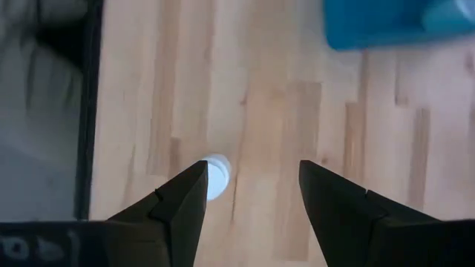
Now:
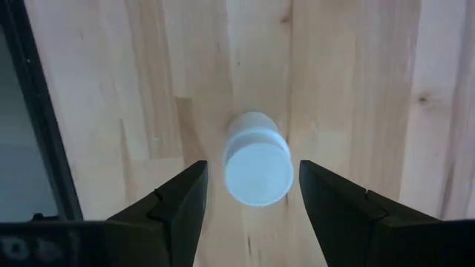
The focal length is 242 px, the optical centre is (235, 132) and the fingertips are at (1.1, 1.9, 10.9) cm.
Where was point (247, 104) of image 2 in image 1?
[214, 148]
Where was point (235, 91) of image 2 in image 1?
[208, 140]
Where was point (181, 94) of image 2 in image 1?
[175, 135]
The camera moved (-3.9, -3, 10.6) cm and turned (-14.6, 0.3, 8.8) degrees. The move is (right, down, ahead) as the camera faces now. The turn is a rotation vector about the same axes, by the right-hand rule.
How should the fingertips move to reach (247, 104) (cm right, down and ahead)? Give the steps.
In image 1: (214, 148)
Lens distortion: small
Without the rotation = (214, 148) rotated by (14.6, -0.3, -8.8) degrees = (210, 89)
Disparity in x = 210 - 247 = -37 px
Pixels from centre = 210 - 235 = -25 px
Depth = (focal length * move right - pixels from centre * move ahead) / disparity = (242 * (-3.9) - (-25) * 10.6) / (-37) = (-943.8 - (-265)) / (-37) = -678.8 / (-37) = 18.3 cm
Right of the camera = (x - centre x) * depth / focal length = (247 - 235) * 18.3 / 242 = 0.9 cm
Down from the camera = (y - centre y) * depth / focal length = (104 - 132) * 18.3 / 242 = -2.1 cm
From the fingertips = (right, down, depth) - fingertips = (0.9, -2.1, 18.3) - (1.1, 1.9, 10.9) = (-0.2, -4.0, 7.4) cm
Would closing now pinch that exact spot? no
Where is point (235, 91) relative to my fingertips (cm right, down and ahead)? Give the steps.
In image 1: (208, 140)
Lens distortion: small
Without the rotation = (208, 140) rotated by (14.6, -0.3, -8.8) degrees = (203, 82)
Disparity in x = 203 - 235 = -32 px
Pixels from centre = 203 - 235 = -32 px
Depth = (focal length * move right - pixels from centre * move ahead) / disparity = (242 * (-3.9) - (-32) * 10.6) / (-32) = (-943.8 - (-339.2)) / (-32) = -604.6 / (-32) = 18.9 cm
Right of the camera = (x - centre x) * depth / focal length = (235 - 235) * 18.9 / 242 = 0.0 cm
Down from the camera = (y - centre y) * depth / focal length = (91 - 132) * 18.9 / 242 = -3.2 cm
From the fingertips = (right, down, depth) - fingertips = (0.0, -3.2, 18.9) - (1.1, 1.9, 10.9) = (-1.1, -5.1, 8.0) cm
Would closing now pinch that exact spot? no
